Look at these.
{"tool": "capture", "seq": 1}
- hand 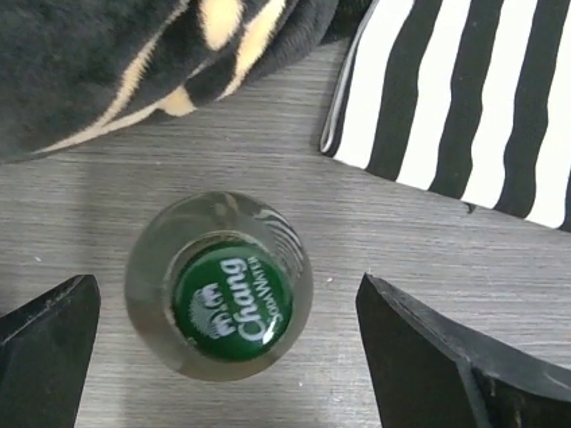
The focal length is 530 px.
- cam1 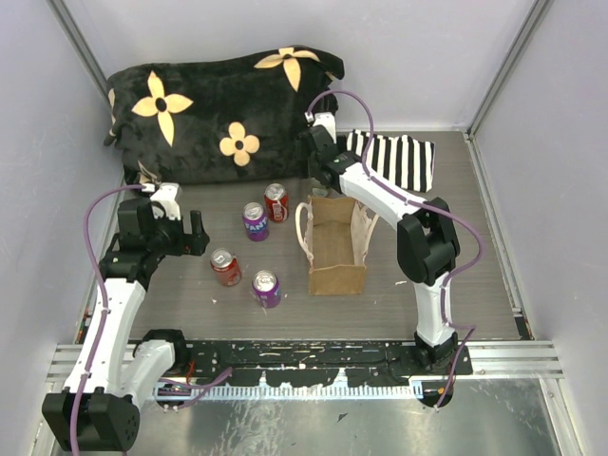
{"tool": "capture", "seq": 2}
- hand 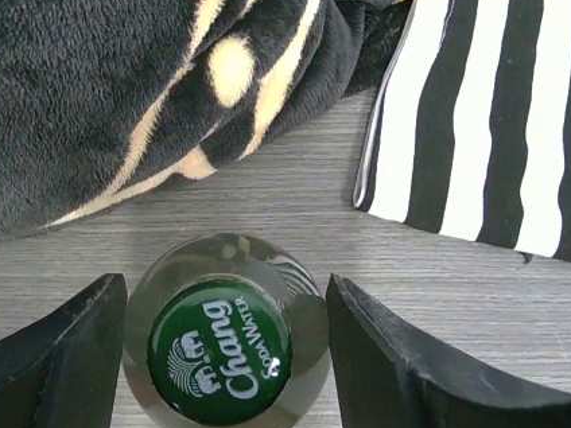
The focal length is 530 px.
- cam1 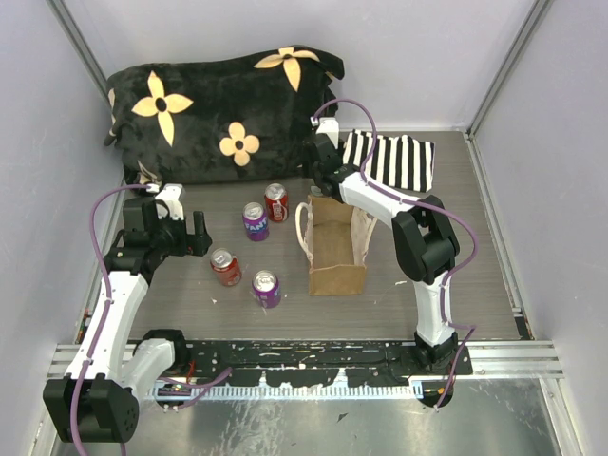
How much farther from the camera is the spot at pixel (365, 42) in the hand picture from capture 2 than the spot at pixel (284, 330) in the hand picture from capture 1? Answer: 16.1 centimeters
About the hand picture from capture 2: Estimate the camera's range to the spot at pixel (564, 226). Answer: Around 27.5 centimeters
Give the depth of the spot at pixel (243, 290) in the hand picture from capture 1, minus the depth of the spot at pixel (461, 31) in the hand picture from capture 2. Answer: -17.1 centimeters
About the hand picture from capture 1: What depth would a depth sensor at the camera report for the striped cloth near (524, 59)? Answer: Around 30.9 centimeters
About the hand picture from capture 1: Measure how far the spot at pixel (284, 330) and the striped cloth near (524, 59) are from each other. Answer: Around 25.8 centimeters
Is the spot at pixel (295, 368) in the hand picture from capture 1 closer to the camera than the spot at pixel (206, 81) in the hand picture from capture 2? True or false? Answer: False
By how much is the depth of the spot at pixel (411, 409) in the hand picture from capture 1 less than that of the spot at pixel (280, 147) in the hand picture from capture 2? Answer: 16.9 centimeters
